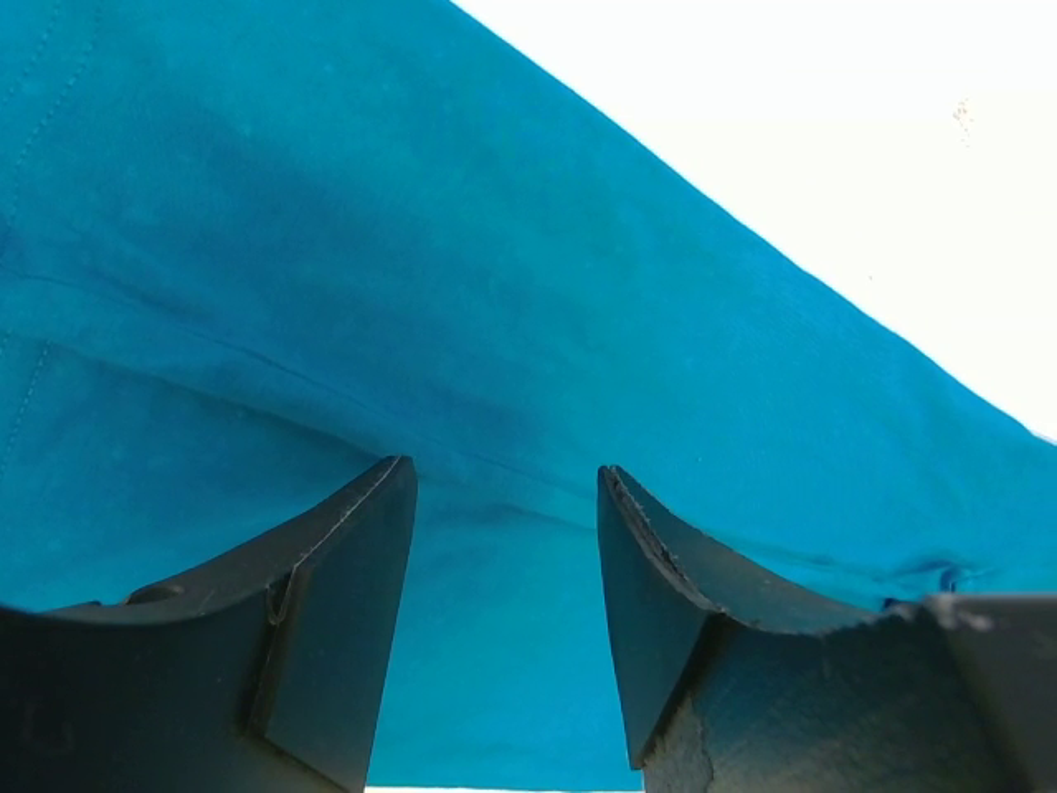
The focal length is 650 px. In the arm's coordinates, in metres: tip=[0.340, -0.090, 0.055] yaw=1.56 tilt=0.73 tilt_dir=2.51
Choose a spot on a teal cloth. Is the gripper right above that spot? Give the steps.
Teal cloth: at (496, 329)
Going straight down, the gripper lands at: (444, 426)
Gap right in the picture ≈ 0.016 m
Gap up in the picture ≈ 0.026 m
Picture right, in the arm's axes = (cos(yaw), sin(yaw)) = (cos(1.56), sin(1.56)) = (0.011, 1.000)
Picture up, in the arm's axes = (-sin(yaw), cos(yaw)) = (-1.000, 0.011)
Move = gap right × picture right + gap up × picture up = 0.016 × (0.011, 1.000) + 0.026 × (-1.000, 0.011) = (-0.026, 0.016) m
New position = tip + move = (0.340, -0.090) + (-0.026, 0.016) = (0.314, -0.074) m
Distance to move = √((-0.026)² + 0.016²) = 0.031 m
Lined up (within 0.02 m)? 0.031 ≥ 0.02, so no
